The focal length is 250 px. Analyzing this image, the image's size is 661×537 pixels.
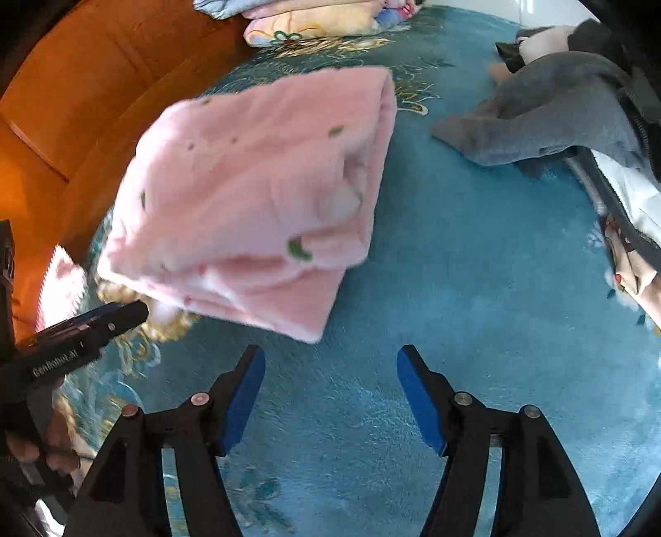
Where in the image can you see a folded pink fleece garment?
(256, 186)

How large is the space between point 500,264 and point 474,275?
0.076 feet

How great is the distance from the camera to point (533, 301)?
0.133 meters

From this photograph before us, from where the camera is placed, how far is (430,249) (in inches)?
6.43

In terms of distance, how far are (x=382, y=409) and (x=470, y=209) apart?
15.4cm

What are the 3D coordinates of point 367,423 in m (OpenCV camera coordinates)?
(0.022, 0.084, 0.131)

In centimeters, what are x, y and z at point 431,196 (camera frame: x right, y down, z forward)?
(7.9, -6.5, 17.9)

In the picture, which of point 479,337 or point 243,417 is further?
point 479,337

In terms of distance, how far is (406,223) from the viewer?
175 mm

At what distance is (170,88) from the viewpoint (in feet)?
1.151

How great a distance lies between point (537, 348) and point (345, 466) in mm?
145

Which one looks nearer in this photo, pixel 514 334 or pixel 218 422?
pixel 218 422

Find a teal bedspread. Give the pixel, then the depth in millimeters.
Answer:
(474,289), 147 millimeters

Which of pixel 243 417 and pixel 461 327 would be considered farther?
pixel 461 327

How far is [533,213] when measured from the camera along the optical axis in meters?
0.154

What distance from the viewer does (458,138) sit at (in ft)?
0.637

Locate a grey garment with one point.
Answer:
(549, 111)

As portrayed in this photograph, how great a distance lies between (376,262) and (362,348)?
0.058 meters

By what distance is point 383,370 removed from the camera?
14.2 cm

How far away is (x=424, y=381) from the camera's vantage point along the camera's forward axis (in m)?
0.082
